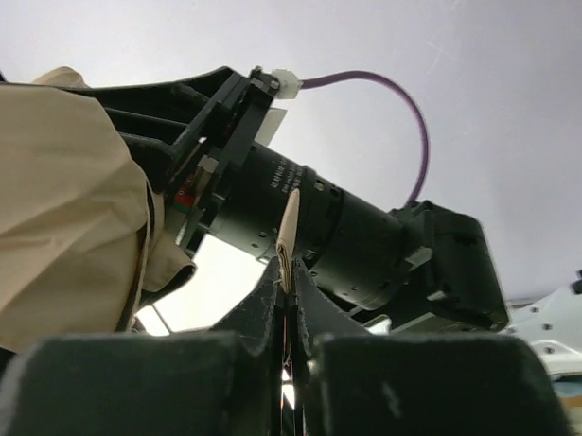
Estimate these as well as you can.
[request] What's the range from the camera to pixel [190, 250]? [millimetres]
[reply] 174
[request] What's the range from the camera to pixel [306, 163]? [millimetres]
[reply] 623
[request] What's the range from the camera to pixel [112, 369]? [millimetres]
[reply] 32
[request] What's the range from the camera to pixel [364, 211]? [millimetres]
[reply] 199
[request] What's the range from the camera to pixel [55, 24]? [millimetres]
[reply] 623
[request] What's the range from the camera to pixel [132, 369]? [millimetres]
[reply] 32
